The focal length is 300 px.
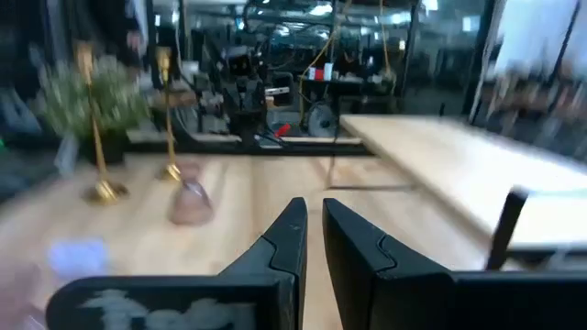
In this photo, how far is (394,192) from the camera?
1.974 ft

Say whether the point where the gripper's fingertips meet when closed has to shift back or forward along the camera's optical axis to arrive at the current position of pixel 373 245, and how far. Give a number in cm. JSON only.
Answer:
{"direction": "back", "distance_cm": 3.8}

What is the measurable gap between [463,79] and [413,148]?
4.390 metres

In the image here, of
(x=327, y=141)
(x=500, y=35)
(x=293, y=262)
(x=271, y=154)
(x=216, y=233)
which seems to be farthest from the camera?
(x=500, y=35)

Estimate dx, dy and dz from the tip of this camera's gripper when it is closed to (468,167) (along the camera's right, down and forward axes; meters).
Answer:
(0.168, -0.016, 0.193)

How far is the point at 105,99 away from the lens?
543mm

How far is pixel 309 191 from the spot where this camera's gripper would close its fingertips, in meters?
0.472

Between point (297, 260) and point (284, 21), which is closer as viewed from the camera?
point (297, 260)

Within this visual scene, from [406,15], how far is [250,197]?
4.139 m

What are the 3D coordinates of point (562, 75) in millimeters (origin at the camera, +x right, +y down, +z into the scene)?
(2749, -909, 3017)

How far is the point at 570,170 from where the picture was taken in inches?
12.15

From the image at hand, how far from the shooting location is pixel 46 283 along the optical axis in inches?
12.50

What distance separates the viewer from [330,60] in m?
3.987

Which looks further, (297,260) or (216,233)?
(216,233)

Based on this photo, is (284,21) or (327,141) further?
(284,21)

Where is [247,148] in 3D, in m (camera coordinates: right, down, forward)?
(-0.114, -0.041, 0.757)

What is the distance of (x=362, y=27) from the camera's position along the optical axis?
12.698 feet

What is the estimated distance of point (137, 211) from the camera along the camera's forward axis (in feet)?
1.547

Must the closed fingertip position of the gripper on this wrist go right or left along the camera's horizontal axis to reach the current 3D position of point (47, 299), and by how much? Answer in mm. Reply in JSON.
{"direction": "left", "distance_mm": 257}

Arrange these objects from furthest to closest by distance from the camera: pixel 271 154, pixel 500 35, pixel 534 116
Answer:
pixel 500 35
pixel 534 116
pixel 271 154

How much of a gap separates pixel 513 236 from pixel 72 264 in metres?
0.382

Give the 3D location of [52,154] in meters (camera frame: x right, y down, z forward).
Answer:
(-0.559, -0.025, 0.692)

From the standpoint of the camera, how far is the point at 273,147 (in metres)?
0.767

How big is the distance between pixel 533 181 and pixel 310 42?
3.885m

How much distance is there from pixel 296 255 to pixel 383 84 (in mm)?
4357

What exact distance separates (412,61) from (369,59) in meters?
0.578

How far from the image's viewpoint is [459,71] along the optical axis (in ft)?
13.101
